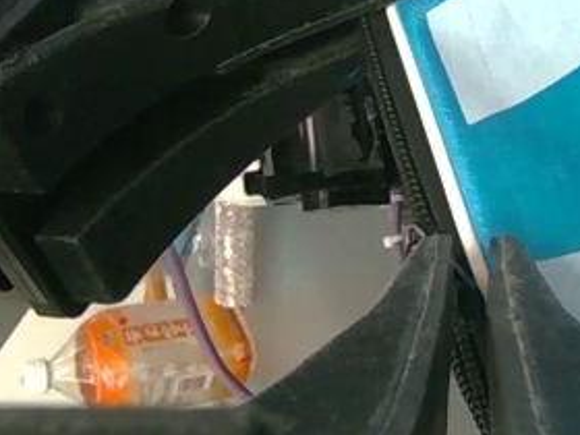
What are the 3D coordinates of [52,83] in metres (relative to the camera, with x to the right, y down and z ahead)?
(-0.040, -0.024, 0.166)

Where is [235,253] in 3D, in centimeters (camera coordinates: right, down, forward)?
(-4.8, 3.3, 89.5)

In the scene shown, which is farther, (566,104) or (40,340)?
(40,340)

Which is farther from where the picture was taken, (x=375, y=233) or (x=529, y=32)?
(x=375, y=233)

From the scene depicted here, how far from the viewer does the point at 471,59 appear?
0.180 m

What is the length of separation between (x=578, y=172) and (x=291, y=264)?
2.239 feet

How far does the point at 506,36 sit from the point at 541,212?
0.041 m

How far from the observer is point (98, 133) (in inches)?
6.90

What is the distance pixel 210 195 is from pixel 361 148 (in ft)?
1.011

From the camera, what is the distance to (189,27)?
181mm

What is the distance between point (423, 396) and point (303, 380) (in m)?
0.012

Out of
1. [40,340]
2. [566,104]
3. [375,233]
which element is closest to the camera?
[566,104]

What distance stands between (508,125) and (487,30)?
24mm

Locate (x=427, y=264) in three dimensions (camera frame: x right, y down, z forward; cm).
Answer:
(1.9, 0.6, 12.4)

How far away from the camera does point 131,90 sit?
177mm

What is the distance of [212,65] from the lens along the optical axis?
0.185 m

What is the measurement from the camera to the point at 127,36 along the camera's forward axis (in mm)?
173

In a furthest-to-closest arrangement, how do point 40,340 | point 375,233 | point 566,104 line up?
1. point 40,340
2. point 375,233
3. point 566,104

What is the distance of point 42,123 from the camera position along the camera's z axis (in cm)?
16.7

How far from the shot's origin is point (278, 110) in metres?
0.200

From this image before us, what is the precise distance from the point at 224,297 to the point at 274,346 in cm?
7.4

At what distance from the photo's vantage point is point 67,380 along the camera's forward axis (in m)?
0.858
